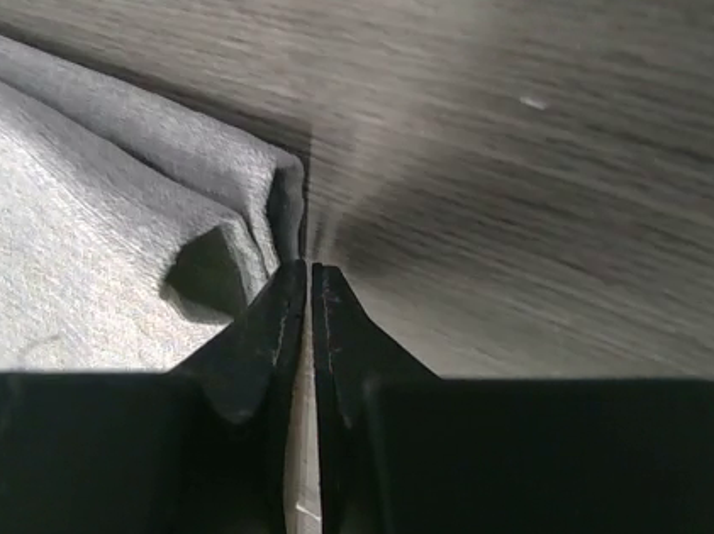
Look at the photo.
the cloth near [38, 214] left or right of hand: left
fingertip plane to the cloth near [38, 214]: 1.9 in
